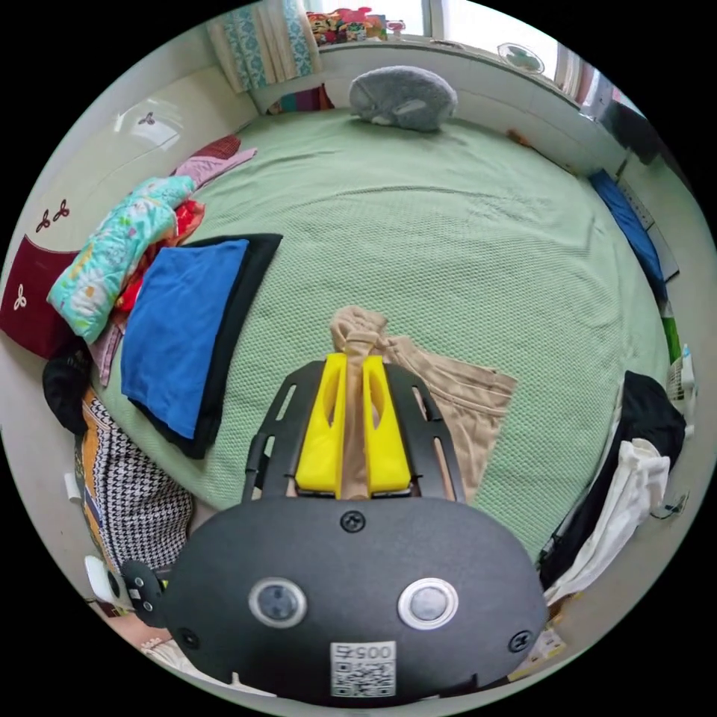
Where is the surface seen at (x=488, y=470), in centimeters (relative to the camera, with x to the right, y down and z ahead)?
(15.5, 13.1, 20.5)

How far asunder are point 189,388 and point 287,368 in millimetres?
144

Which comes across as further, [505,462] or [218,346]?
[218,346]

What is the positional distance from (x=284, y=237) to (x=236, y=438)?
1.081 feet

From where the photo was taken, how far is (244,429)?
25.3 centimetres

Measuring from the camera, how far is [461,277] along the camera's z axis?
0.865ft

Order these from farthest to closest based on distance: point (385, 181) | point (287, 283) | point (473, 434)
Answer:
point (385, 181)
point (287, 283)
point (473, 434)

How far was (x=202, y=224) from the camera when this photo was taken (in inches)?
14.64

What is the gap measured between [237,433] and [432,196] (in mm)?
529

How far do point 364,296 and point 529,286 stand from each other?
0.26m

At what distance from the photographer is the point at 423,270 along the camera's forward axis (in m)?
0.27

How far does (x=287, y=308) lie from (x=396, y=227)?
0.22 m

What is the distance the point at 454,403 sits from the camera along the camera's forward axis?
0.677ft

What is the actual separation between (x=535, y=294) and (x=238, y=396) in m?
0.47

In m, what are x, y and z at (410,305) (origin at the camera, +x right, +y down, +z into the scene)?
(0.066, -0.075, 0.263)

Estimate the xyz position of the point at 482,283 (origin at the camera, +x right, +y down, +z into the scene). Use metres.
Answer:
(0.177, -0.115, 0.260)

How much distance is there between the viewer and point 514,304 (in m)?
0.25

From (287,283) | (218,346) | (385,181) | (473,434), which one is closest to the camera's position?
(473,434)

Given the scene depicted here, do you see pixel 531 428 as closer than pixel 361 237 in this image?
Yes

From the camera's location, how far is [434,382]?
0.22 m

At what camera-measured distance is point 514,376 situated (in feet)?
0.74

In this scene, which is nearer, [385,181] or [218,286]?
[218,286]

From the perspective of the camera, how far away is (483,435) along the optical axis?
193 mm
